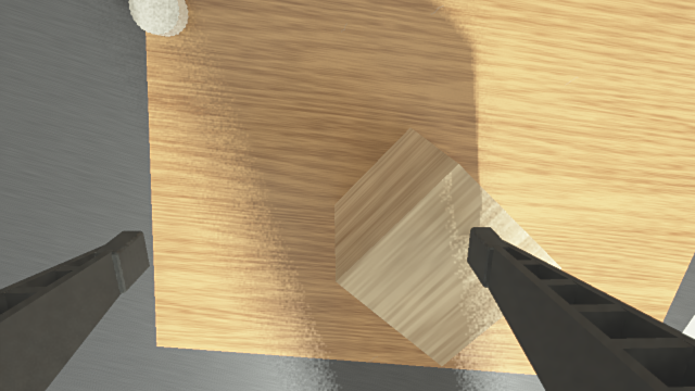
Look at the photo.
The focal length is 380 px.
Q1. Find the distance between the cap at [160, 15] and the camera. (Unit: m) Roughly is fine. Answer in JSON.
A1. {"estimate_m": 0.18}

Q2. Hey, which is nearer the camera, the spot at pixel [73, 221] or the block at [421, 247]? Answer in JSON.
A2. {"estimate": "block at [421, 247]"}

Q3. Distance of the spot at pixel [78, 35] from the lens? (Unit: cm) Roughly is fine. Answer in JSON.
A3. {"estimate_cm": 19}

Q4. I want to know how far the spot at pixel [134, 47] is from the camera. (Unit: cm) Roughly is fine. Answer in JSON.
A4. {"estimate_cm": 19}

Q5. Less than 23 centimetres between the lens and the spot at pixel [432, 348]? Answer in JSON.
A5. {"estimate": true}

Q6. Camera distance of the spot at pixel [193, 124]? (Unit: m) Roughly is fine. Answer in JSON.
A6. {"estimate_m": 0.20}

